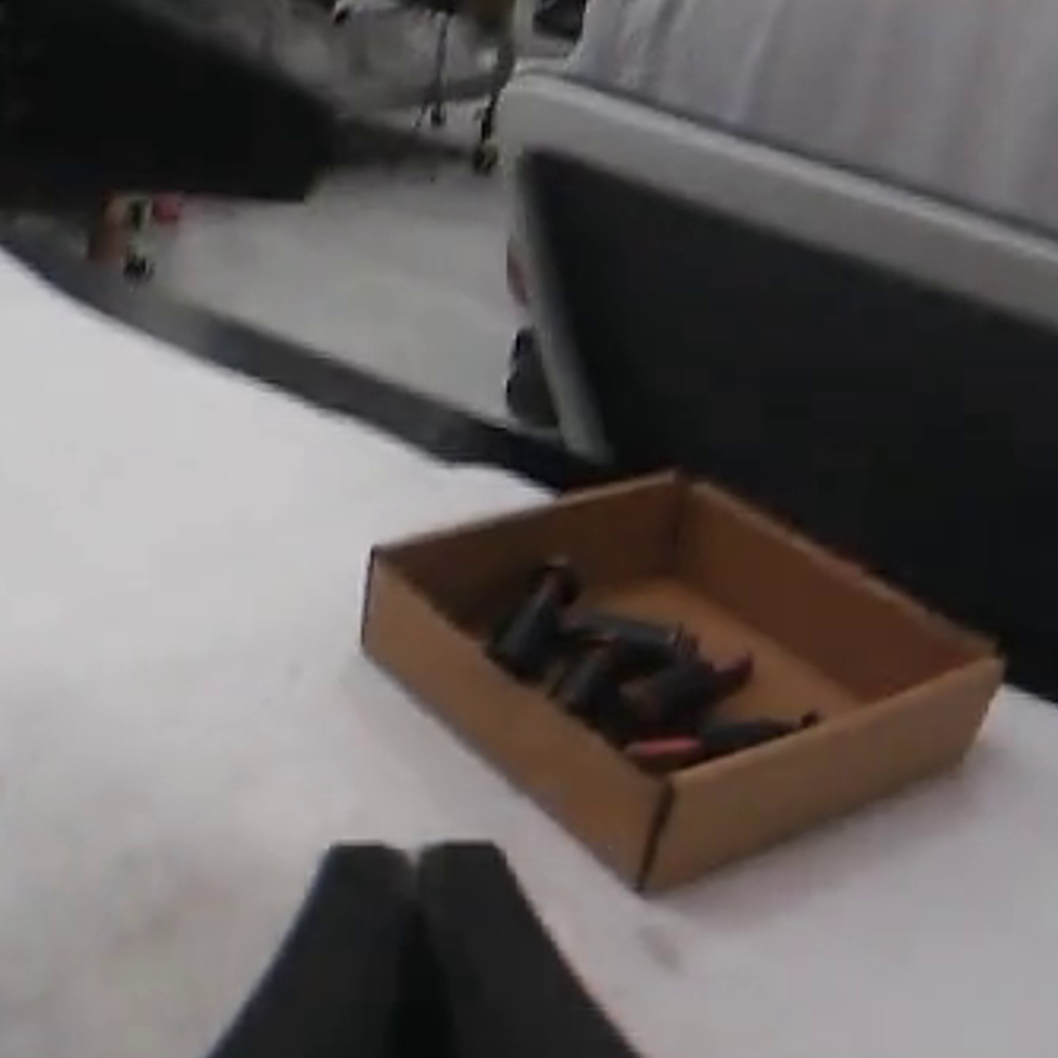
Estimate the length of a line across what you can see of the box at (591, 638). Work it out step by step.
Actual size ~ 16.1 cm
Edge pixels: (418, 539), (871, 799)
Apparent size = sqrt((871 - 418)**2 + (799 - 539)**2) = 522 px
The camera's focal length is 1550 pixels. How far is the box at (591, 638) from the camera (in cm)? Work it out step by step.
Distance = focal length * actual size / apparent size = 1550 * 16.1 / 522 = 47.8 cm
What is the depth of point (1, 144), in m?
0.283
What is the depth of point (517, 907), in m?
0.104
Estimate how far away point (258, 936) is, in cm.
38.9
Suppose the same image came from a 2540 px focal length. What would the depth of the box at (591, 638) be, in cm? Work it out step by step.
Distance = focal length * actual size / apparent size = 2540 * 16.1 / 522 = 78.3 cm
